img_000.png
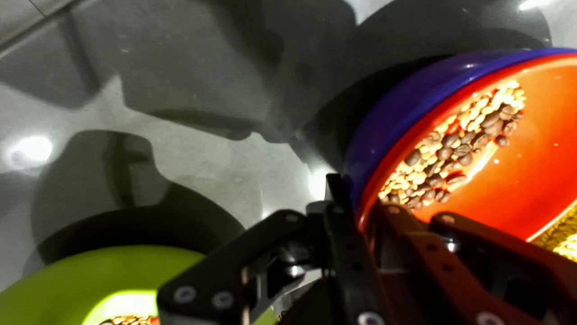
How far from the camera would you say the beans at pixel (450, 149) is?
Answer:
The depth is 0.19 m.
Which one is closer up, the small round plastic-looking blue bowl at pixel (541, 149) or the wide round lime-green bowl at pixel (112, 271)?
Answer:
That would be the wide round lime-green bowl.
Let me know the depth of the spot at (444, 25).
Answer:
That's 0.16 m.
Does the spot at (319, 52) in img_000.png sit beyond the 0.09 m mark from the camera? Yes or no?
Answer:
Yes
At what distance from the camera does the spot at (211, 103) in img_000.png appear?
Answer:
Looks like 0.16 m.
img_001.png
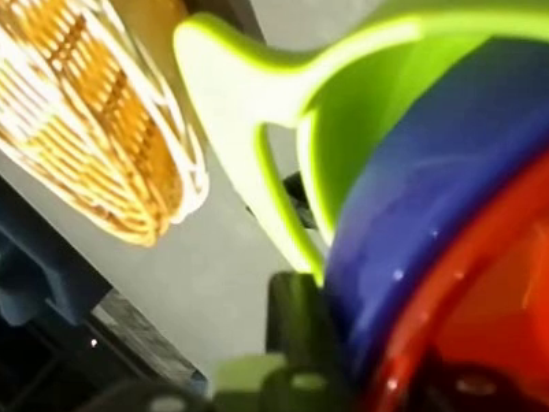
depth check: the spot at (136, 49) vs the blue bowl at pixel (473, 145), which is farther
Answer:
The spot at (136, 49), it's more distant.
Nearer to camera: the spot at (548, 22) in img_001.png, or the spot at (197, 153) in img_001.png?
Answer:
The spot at (548, 22) in img_001.png.
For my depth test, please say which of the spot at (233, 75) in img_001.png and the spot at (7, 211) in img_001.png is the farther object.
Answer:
That would be the spot at (7, 211) in img_001.png.
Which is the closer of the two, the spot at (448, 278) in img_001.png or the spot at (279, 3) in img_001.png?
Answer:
Going with the spot at (448, 278) in img_001.png.
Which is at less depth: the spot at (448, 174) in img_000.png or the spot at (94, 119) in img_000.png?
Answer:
The spot at (94, 119) in img_000.png is in front.
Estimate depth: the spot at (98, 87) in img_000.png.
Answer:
Maybe 0.15 m.
